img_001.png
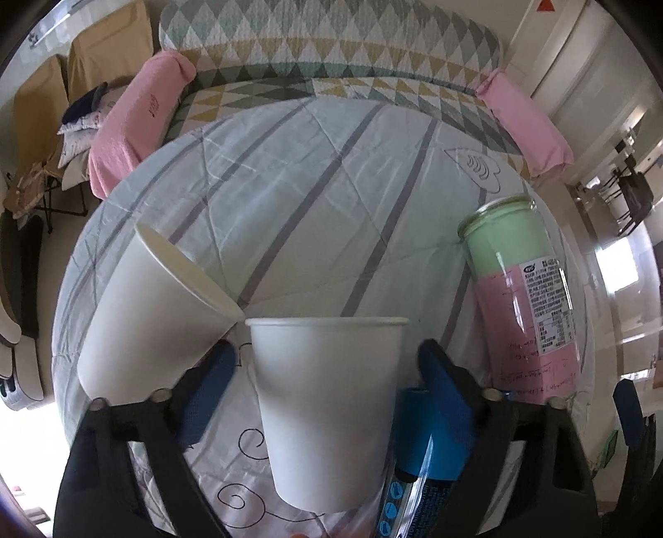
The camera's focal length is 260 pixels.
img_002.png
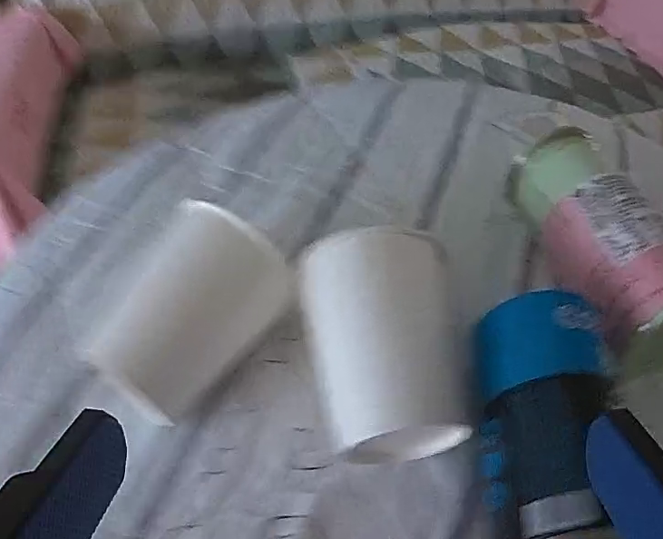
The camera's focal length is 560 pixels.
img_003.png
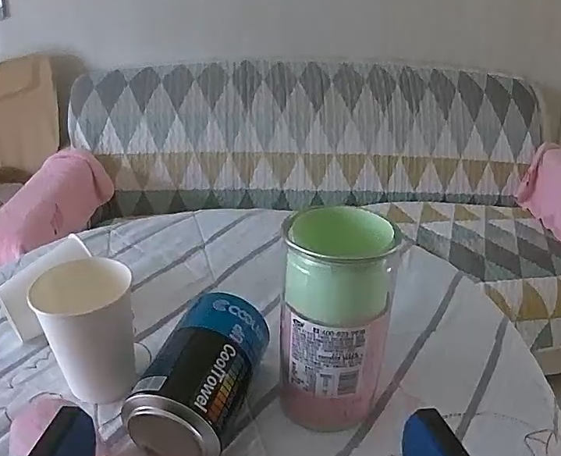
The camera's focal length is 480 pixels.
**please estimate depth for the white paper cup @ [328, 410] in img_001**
80 millimeters.

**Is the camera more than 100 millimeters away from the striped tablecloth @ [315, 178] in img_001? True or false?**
True.

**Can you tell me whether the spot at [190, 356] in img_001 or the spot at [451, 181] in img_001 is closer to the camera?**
The spot at [190, 356] in img_001.

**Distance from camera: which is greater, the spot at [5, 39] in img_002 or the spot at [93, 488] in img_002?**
The spot at [5, 39] in img_002.

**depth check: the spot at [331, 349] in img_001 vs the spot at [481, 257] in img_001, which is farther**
The spot at [481, 257] in img_001.

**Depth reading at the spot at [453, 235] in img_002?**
330 millimeters.

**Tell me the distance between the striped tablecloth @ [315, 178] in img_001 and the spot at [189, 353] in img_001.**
146 millimeters.

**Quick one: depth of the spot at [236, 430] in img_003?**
292 millimeters.

